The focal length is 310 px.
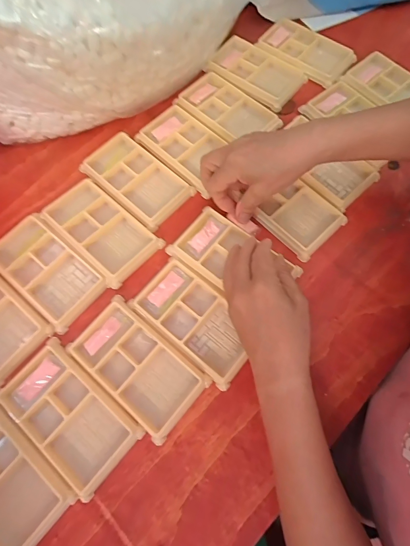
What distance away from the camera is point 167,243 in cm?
37.0

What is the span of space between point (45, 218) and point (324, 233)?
0.33m

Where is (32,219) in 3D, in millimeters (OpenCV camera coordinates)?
(-208, -65, 369)

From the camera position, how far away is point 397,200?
0.38m

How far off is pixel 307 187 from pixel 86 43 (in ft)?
0.93

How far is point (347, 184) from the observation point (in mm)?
397

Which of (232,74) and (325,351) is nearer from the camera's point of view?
(325,351)

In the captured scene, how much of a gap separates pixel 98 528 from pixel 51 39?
45.4cm

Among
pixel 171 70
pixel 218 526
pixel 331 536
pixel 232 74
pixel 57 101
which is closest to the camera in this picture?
pixel 331 536

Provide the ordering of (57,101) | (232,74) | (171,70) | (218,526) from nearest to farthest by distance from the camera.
1. (218,526)
2. (57,101)
3. (171,70)
4. (232,74)

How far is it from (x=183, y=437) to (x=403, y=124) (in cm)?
36.0

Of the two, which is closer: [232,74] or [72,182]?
[72,182]

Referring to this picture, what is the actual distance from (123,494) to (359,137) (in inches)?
15.59

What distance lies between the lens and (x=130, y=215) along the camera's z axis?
374 mm

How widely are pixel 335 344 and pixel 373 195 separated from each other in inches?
7.84

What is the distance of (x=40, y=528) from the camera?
0.27 m

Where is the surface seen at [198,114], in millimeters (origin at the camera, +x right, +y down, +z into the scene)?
(-9, -216, 417)

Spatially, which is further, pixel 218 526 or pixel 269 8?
pixel 269 8

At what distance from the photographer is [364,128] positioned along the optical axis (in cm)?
28.1

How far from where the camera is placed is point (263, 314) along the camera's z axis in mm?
260

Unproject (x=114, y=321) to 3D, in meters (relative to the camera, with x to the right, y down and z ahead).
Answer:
(-0.098, 0.053, 0.332)

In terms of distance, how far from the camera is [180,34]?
13.82 inches

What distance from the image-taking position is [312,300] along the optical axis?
0.34 meters
